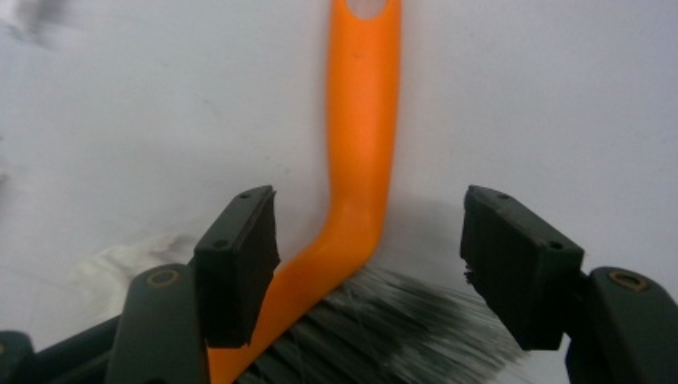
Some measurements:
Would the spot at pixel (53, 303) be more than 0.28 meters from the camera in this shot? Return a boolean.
false
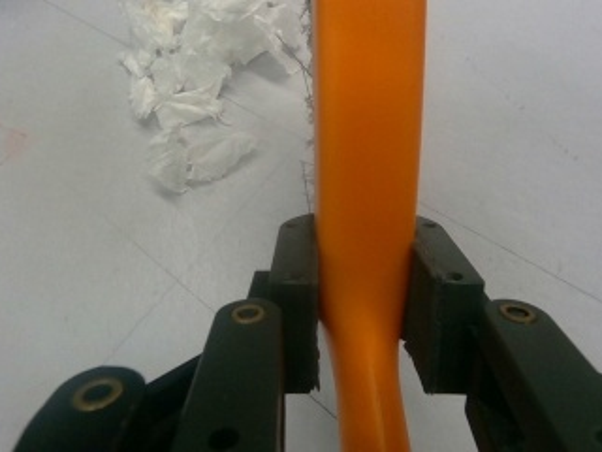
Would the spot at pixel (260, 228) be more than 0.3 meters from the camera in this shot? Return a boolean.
false
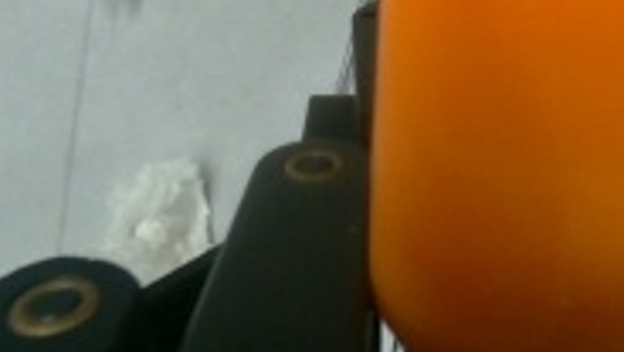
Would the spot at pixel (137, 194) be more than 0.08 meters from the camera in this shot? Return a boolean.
true
